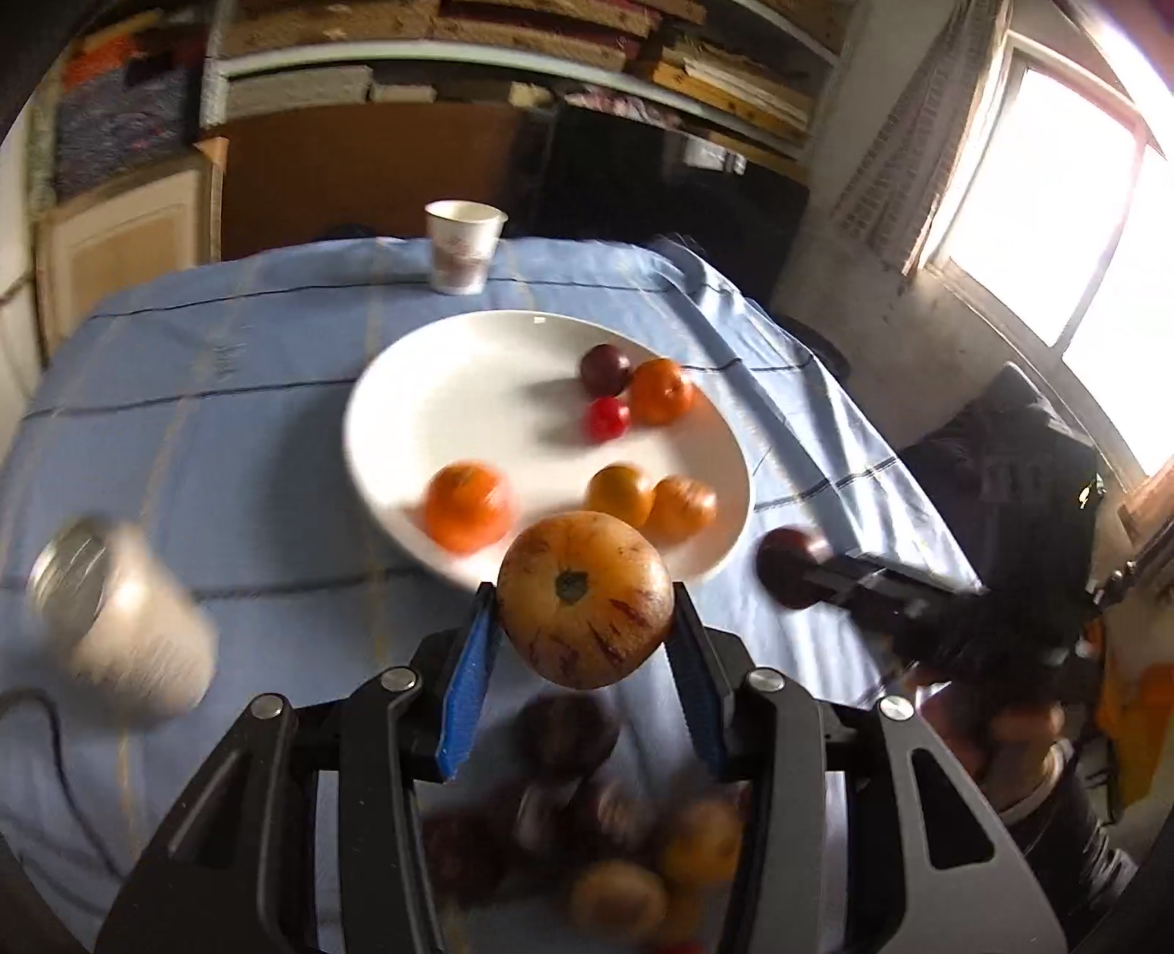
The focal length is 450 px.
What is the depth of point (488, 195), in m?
1.030
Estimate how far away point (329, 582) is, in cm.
20.3
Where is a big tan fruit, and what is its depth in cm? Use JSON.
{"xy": [585, 599], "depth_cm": 10.2}
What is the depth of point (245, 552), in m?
0.195
